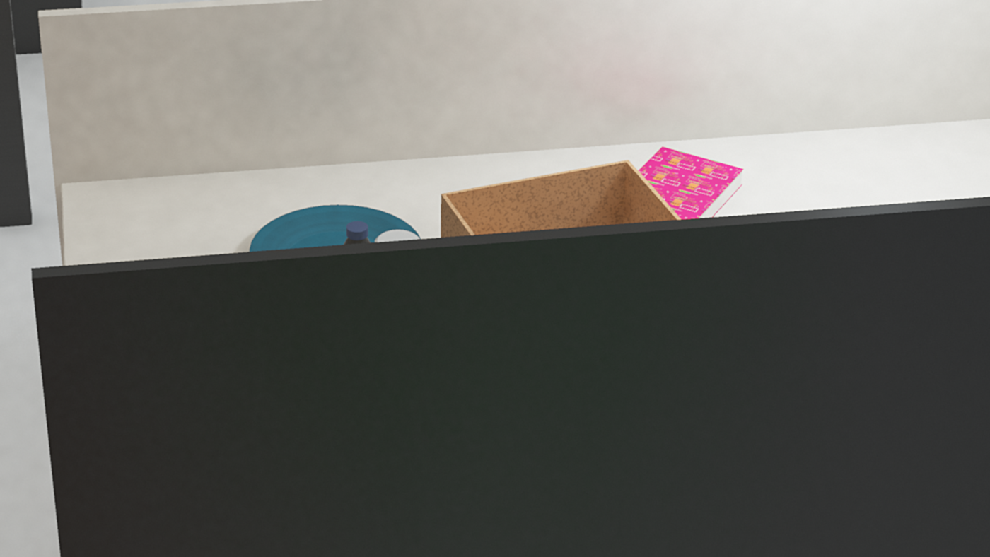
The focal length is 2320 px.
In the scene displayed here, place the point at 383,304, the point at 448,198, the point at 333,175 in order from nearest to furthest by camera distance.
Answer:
the point at 383,304
the point at 448,198
the point at 333,175

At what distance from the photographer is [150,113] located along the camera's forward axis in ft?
11.77

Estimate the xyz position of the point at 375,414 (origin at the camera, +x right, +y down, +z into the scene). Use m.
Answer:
(-0.134, 0.153, 2.609)

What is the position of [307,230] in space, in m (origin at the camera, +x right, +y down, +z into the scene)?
(-0.283, -0.072, 3.506)

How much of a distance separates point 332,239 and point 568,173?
36.9 centimetres

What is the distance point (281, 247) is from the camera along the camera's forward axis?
3463 millimetres

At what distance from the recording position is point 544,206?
3.46 m

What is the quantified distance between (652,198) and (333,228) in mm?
489

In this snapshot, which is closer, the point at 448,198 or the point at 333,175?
the point at 448,198

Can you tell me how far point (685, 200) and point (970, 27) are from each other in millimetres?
592

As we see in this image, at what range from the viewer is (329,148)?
3.67 m

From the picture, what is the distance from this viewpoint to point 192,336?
2510 millimetres

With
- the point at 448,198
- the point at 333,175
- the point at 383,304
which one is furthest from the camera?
the point at 333,175

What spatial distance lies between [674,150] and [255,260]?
1346 mm

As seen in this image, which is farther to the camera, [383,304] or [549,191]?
[549,191]

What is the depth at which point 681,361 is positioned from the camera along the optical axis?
264.4 cm

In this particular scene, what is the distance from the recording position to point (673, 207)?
354.3 centimetres

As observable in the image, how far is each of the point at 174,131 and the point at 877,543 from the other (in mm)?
1351

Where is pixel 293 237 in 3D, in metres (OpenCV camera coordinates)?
(-0.302, -0.062, 3.490)

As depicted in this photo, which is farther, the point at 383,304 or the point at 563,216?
the point at 563,216

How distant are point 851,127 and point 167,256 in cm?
115.7

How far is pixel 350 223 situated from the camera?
322.9 cm

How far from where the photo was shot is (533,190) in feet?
11.28
